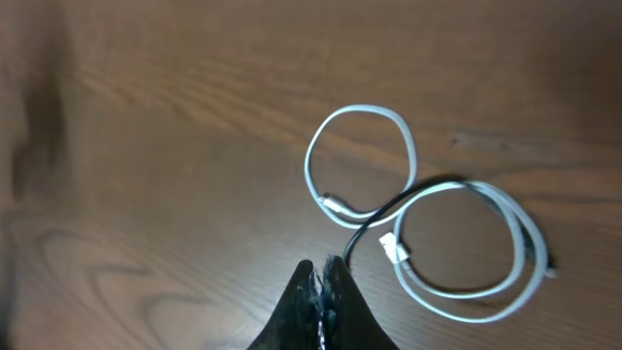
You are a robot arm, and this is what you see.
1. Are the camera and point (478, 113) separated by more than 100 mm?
Yes.
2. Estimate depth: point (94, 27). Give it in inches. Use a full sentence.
The range from the camera to point (94, 27) is 18.8 in.
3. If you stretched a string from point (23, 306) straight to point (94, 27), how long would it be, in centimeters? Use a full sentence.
From point (23, 306) to point (94, 27) it is 39.7 cm.
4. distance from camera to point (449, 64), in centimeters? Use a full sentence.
From the lens, point (449, 64) is about 30.0 cm away.
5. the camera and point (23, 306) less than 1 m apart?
Yes.
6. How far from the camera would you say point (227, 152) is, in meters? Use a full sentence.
The depth of point (227, 152) is 0.376 m.
